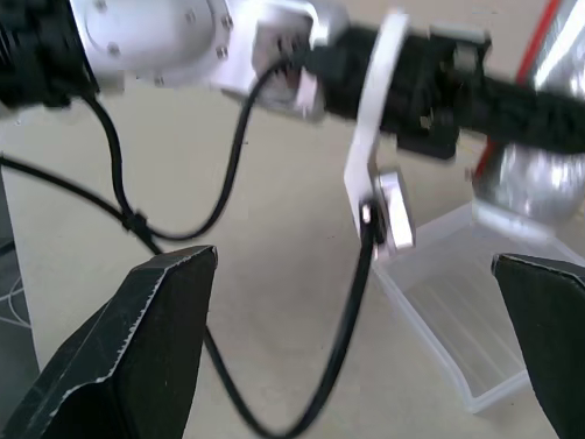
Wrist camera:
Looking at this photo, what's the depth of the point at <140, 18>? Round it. 0.21 m
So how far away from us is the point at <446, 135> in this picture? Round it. 0.21 m
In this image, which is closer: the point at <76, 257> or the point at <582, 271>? The point at <582, 271>
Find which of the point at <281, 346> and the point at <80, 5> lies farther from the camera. The point at <281, 346>
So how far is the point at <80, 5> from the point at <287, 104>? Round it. 0.10 m
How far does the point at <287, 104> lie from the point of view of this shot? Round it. 0.24 m
